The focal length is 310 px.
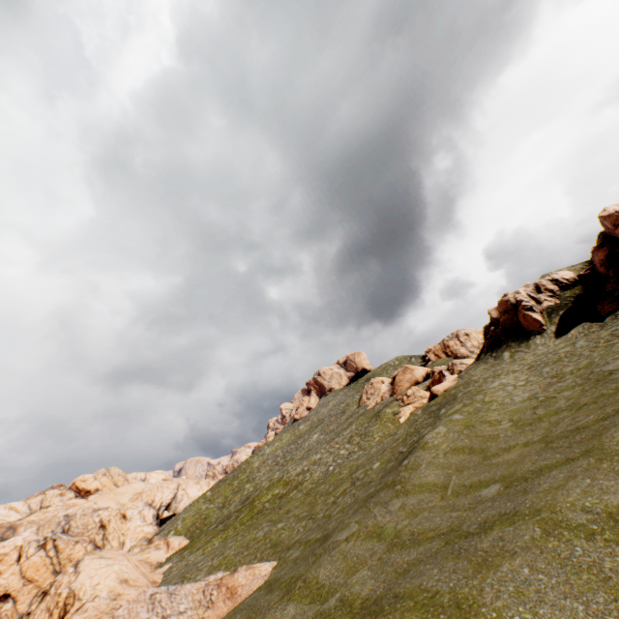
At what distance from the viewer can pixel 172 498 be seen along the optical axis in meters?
77.4

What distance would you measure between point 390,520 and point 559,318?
2613 cm

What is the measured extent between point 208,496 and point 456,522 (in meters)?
77.6

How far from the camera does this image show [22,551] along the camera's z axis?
54750 mm

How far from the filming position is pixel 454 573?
6395mm

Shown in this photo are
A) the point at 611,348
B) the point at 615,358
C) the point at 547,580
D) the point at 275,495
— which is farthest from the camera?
the point at 275,495

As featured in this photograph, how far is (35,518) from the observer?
224ft

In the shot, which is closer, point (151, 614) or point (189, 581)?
point (151, 614)

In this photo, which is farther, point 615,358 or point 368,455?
point 368,455

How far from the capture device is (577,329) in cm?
2566

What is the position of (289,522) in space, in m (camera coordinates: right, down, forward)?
(-1.69, 18.13, 26.31)

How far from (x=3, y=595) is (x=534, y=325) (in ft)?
284

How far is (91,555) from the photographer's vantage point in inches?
1210

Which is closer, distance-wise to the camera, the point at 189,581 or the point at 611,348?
the point at 611,348

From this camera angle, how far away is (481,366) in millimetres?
31812

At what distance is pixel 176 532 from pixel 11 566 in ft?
86.1

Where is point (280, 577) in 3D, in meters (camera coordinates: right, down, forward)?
(-1.31, 12.33, 14.22)

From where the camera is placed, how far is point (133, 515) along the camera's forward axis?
2768 inches

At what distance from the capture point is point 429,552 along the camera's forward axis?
325 inches

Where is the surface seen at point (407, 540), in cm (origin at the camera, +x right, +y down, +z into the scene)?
(326, 765, 1027)

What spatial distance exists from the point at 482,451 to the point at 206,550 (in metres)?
36.3

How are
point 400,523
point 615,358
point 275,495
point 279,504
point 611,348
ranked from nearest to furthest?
point 400,523 → point 615,358 → point 611,348 → point 279,504 → point 275,495

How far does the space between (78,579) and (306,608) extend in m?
30.9
